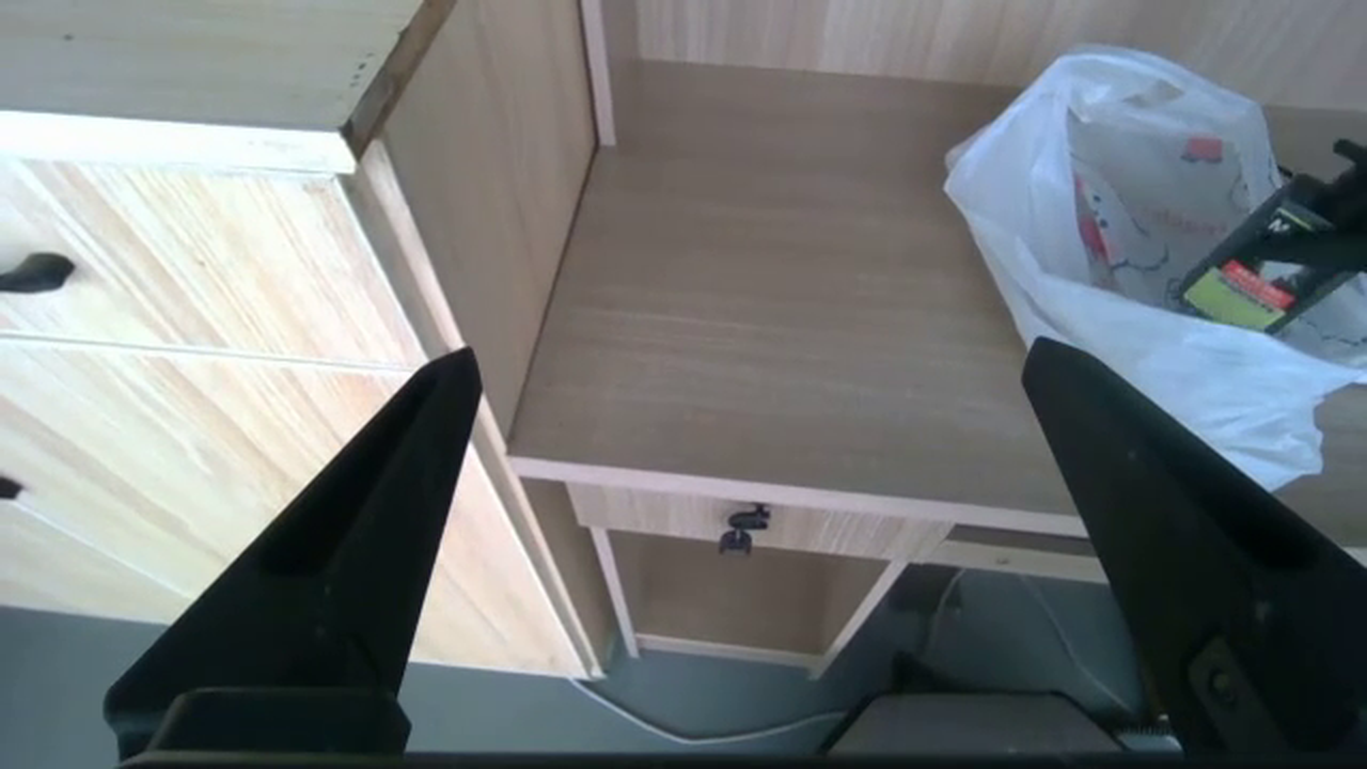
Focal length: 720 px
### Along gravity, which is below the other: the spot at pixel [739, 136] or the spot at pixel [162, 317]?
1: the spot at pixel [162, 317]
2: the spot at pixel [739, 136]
2

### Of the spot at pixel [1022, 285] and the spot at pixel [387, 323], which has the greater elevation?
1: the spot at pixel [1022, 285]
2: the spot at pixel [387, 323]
2

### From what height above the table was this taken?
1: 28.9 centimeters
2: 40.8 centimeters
2

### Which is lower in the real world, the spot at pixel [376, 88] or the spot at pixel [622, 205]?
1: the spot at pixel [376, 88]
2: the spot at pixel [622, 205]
2

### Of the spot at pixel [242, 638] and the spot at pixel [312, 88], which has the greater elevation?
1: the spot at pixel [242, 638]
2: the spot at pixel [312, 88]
1

